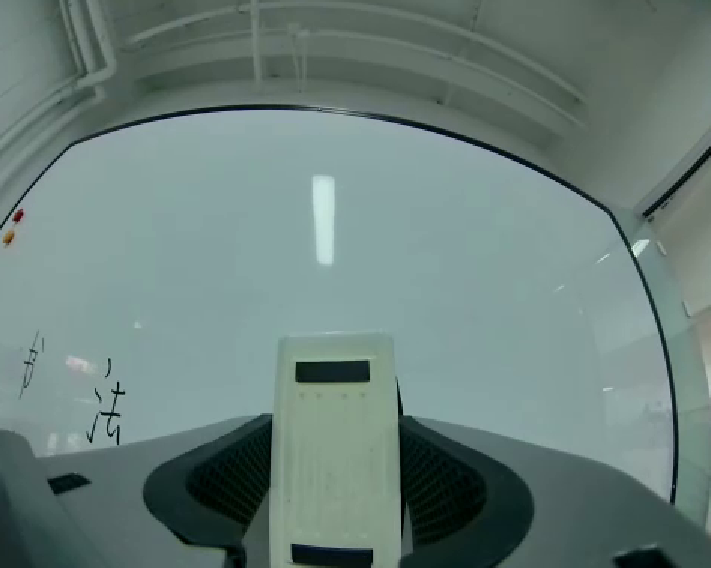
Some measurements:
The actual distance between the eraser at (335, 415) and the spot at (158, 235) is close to 195 mm.
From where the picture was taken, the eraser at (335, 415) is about 81 mm away.
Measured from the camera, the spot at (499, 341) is 141 mm away.
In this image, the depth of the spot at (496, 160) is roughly 289 mm.
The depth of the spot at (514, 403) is 120 mm.
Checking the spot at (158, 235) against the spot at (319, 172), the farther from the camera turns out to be the spot at (319, 172).
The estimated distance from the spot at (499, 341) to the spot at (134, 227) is 313 mm.
